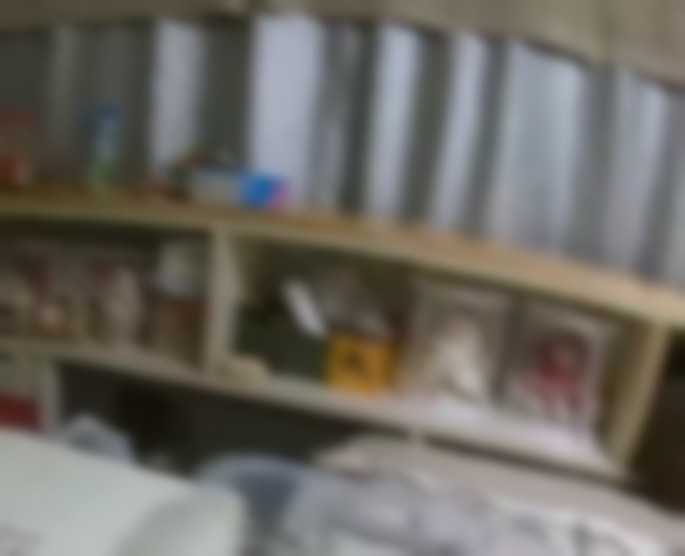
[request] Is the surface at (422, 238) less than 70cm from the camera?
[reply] No
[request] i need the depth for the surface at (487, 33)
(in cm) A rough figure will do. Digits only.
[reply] 115
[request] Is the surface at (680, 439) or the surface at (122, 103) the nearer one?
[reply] surface at (680, 439)
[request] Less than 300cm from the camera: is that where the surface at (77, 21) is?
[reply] Yes
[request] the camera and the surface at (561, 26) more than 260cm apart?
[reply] No
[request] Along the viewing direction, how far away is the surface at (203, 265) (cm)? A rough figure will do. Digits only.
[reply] 105
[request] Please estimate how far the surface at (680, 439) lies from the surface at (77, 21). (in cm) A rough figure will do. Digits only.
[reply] 138
